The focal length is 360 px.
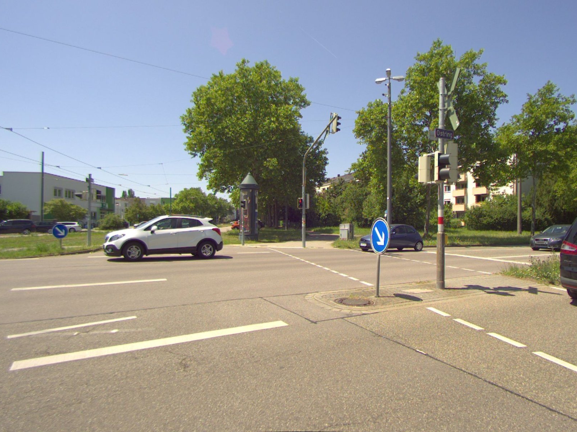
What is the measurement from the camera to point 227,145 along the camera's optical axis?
3103 centimetres

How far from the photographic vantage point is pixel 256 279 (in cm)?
800

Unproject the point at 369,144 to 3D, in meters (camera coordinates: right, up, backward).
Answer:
(6.10, 5.21, -26.51)

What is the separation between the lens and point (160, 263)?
11030mm

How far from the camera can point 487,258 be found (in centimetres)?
1184

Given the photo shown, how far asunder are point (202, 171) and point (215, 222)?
25.7 m

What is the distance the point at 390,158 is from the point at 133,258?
1992cm

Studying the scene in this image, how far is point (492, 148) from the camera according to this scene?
24.9 metres

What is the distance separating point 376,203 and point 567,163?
787 inches

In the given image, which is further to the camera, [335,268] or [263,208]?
[263,208]

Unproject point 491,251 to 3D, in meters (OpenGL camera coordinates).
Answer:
(8.81, -1.47, -14.98)

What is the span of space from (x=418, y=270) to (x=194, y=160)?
31.6 metres

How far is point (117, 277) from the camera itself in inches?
329

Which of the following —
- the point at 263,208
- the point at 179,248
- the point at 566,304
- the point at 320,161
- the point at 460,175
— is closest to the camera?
the point at 566,304

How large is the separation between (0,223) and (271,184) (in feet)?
95.8

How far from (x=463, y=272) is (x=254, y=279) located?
5.21 metres

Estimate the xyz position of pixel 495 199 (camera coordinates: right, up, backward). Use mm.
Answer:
(31702, 2351, -53006)

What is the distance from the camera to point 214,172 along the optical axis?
129 ft

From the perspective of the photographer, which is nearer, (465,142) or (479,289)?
(479,289)

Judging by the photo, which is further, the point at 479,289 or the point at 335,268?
the point at 335,268

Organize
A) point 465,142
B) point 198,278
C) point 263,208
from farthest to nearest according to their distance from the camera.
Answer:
point 263,208
point 465,142
point 198,278

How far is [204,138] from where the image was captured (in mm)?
32449

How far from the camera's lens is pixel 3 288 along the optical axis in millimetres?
7206
